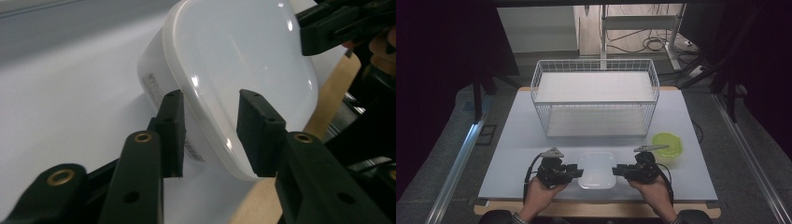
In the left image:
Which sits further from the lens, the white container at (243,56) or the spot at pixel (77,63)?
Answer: the spot at pixel (77,63)
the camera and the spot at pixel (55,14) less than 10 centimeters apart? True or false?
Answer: false
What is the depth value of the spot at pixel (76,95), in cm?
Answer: 15.7 centimeters
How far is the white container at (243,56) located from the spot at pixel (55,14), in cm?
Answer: 17.1 centimeters
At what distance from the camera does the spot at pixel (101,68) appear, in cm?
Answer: 17.5 centimeters
